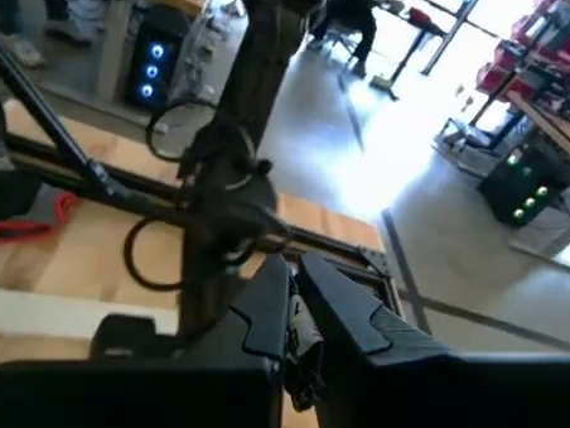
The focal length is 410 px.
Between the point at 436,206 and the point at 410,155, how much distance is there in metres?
0.604

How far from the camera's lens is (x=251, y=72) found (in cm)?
38.7

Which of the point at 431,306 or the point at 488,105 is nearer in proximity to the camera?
the point at 431,306

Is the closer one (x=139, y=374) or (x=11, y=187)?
(x=139, y=374)

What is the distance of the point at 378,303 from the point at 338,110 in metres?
3.495

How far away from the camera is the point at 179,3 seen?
5.586ft

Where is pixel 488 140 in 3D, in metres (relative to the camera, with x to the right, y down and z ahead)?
(1.786, -0.645, 3.687)

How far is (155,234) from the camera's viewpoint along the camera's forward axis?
61.3 cm

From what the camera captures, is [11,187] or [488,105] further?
[488,105]

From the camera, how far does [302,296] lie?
9.1cm

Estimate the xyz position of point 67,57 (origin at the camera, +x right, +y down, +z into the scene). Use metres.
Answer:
(-1.235, -0.888, 2.238)

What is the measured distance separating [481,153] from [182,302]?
3.922 meters

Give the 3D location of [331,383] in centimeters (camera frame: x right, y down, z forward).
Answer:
(0.8, 3.1, 7.5)

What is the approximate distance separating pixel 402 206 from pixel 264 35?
2.471m

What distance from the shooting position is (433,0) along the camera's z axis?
3.808 metres

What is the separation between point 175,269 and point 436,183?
2.915 metres

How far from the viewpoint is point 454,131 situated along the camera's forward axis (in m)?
3.724

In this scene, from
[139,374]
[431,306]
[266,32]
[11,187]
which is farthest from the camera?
[431,306]

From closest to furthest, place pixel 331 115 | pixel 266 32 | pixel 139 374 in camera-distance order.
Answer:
pixel 139 374
pixel 266 32
pixel 331 115

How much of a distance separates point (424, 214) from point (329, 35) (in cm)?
214.5

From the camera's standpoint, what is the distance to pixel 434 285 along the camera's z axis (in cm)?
223.4

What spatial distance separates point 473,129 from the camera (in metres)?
3.734

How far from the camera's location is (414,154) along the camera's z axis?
11.172ft
